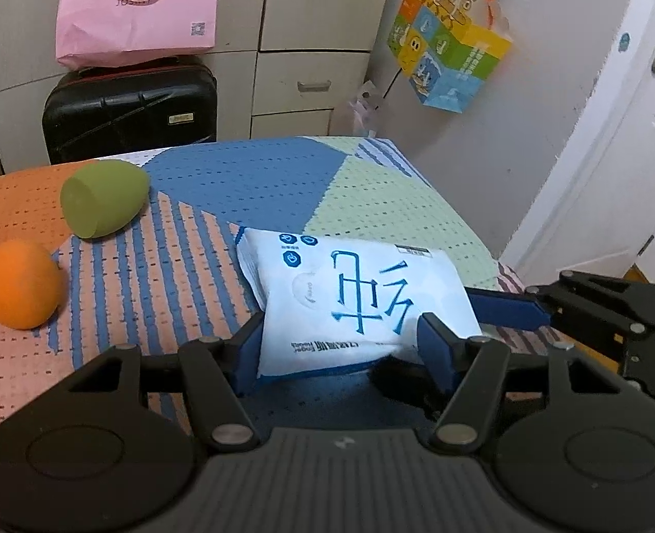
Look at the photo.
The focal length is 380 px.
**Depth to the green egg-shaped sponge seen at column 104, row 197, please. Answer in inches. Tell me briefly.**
Maybe 6.7 inches.

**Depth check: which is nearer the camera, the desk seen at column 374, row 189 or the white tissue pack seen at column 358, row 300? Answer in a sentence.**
The white tissue pack is closest.

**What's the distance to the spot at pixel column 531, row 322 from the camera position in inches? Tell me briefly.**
Somewhere near 6.6 inches.

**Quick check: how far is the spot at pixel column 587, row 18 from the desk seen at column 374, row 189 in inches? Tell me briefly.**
Roughly 21.0 inches.

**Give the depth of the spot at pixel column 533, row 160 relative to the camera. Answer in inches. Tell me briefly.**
Approximately 23.8 inches.

